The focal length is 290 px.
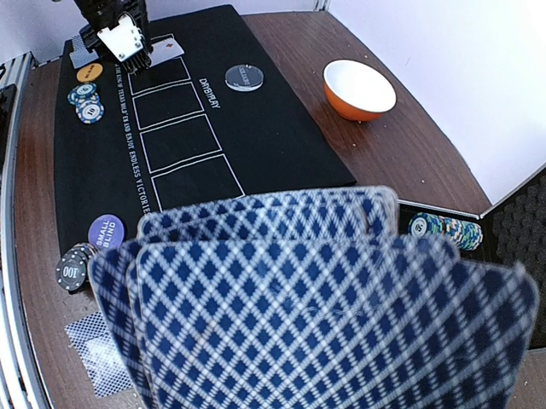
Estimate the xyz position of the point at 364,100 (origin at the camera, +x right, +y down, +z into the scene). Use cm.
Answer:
(14.2, -16.4, 43.5)

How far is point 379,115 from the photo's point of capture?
1.265 ft

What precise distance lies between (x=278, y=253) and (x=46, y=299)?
33.9cm

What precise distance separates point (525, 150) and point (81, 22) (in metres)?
0.826

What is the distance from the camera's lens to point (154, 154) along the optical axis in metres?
0.340

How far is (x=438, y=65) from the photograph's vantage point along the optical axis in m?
0.439

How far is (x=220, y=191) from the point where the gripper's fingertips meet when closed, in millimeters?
254

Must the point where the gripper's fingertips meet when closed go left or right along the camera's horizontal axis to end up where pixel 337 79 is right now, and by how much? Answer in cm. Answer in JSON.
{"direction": "right", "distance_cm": 9.4}

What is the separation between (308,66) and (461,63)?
0.280 metres

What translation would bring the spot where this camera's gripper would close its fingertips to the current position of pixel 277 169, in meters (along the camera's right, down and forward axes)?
(-0.001, -0.096, 0.261)

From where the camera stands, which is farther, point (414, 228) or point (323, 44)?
point (323, 44)

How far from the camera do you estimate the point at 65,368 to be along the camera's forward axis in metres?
0.212

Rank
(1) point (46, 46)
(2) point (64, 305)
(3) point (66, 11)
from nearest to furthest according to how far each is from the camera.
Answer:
1. (2) point (64, 305)
2. (3) point (66, 11)
3. (1) point (46, 46)

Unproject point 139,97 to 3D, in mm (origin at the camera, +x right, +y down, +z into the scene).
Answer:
(-206, -157, 381)

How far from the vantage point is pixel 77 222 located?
0.281 metres

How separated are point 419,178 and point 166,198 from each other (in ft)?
1.175

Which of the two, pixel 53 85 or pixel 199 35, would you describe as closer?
pixel 53 85

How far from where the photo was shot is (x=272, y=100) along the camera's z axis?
0.415m

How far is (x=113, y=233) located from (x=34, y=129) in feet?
0.815

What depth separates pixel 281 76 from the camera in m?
0.445

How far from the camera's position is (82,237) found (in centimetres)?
27.5

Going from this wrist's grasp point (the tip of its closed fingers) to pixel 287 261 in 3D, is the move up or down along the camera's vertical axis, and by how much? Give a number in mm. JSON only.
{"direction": "up", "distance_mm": 46}

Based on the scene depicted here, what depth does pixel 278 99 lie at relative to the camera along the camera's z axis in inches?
16.44

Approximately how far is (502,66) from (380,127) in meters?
0.242

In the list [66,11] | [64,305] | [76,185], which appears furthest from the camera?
[66,11]

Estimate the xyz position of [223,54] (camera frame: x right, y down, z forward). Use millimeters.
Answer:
(-93, -256, 451)

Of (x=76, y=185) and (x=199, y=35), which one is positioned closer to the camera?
(x=76, y=185)
